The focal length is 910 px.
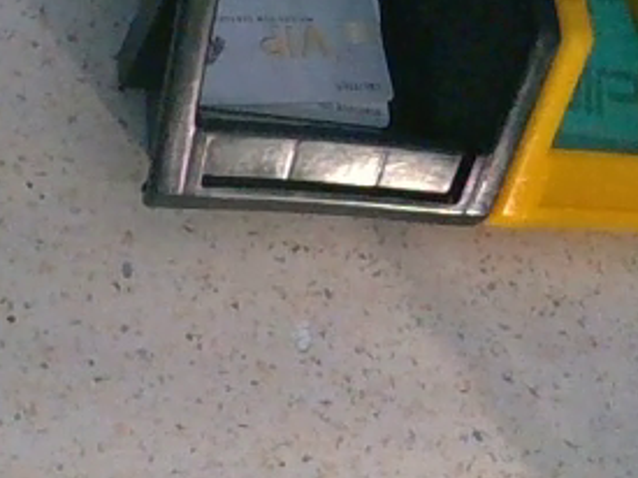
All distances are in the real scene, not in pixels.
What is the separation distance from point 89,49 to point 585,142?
0.20m

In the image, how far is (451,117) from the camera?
0.33 metres

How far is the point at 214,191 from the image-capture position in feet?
0.90

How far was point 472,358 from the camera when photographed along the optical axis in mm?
335

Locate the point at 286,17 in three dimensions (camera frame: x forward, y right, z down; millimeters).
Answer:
(336, -13, -79)

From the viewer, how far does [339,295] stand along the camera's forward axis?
0.32 m

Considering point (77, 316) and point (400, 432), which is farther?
point (400, 432)

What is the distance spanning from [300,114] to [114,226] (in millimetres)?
78

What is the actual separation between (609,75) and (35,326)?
26.2 centimetres

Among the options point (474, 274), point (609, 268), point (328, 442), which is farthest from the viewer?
point (609, 268)

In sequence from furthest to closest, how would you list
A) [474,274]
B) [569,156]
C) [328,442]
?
[474,274]
[569,156]
[328,442]

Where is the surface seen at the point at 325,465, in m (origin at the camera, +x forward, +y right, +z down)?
(0.295, 0.002, 0.074)

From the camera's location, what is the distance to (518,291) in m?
0.35

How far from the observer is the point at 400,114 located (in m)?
0.35

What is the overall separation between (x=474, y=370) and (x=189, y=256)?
0.11m

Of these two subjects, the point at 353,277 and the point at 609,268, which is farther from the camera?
the point at 609,268

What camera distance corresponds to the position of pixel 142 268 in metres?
0.29

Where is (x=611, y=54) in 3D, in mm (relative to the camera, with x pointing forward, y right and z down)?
(407, 120, -76)

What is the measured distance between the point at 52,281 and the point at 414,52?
161mm

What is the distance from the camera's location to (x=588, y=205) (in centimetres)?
33.5

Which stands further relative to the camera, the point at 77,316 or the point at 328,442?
the point at 328,442

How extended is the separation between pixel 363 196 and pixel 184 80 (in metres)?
0.07

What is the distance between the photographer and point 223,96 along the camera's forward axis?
1.027 ft
